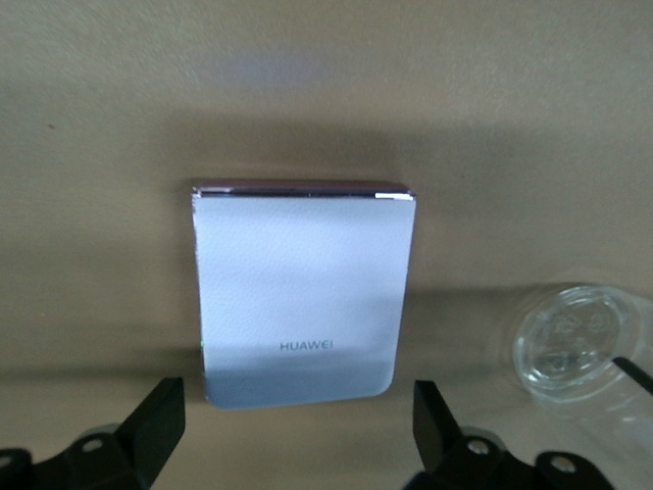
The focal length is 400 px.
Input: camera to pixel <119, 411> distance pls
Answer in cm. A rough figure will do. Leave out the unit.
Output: 17
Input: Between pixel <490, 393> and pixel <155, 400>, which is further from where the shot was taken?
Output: pixel <490, 393>
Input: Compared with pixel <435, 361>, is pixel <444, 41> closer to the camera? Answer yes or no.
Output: yes
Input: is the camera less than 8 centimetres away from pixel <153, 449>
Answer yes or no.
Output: no
